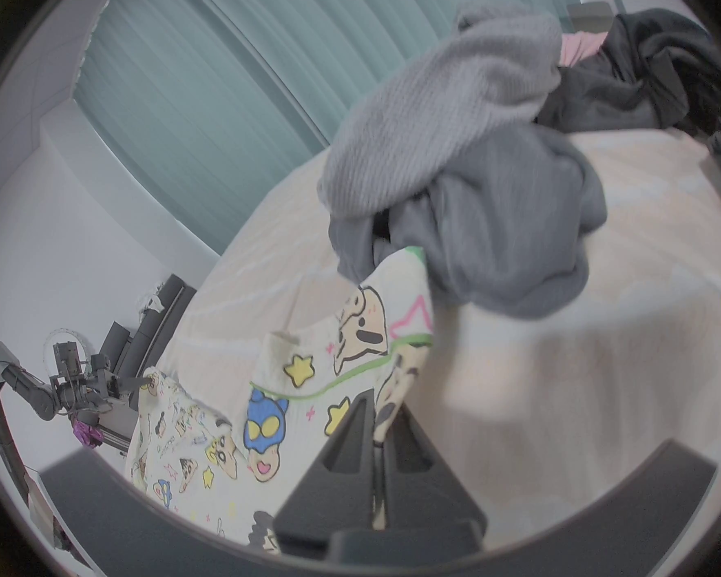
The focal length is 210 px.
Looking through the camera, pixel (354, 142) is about 88 millimetres away.
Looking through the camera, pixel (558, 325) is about 65 millimetres away.
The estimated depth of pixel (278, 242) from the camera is 349 millimetres.
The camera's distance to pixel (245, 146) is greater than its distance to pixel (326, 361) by 957 millimetres.
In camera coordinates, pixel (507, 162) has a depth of 57 millimetres.
